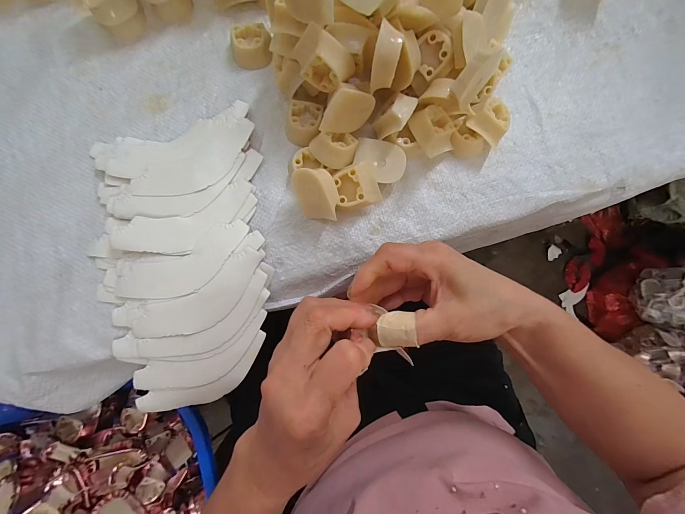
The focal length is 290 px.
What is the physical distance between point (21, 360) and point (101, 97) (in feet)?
0.777

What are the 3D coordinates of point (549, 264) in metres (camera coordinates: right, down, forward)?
(0.717, 0.027, 1.008)

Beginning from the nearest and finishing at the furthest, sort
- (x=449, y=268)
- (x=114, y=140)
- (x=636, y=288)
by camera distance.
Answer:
(x=449, y=268), (x=114, y=140), (x=636, y=288)

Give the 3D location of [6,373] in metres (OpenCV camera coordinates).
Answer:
(-0.268, 0.092, 0.234)

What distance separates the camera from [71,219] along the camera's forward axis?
26.0cm

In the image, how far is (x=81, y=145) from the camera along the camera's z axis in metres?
0.267

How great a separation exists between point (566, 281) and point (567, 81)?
0.928m

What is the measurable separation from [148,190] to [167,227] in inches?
1.53

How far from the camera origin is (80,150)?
0.870ft

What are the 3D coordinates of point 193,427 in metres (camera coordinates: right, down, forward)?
(-0.168, 0.191, 0.329)

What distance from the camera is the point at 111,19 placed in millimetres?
270

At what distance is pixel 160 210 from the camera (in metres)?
0.254

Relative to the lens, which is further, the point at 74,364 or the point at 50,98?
the point at 50,98

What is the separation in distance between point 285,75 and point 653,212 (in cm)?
104.6

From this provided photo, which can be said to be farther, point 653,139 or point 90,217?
point 653,139

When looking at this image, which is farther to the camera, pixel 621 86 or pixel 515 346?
pixel 621 86

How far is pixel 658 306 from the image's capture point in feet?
2.737

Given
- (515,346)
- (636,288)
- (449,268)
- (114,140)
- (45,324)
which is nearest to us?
(449,268)

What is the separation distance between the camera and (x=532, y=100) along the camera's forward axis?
294mm

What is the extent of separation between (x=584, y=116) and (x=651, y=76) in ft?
0.312

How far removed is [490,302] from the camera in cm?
18.7

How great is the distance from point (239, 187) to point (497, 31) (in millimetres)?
281

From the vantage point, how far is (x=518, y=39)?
0.304 m
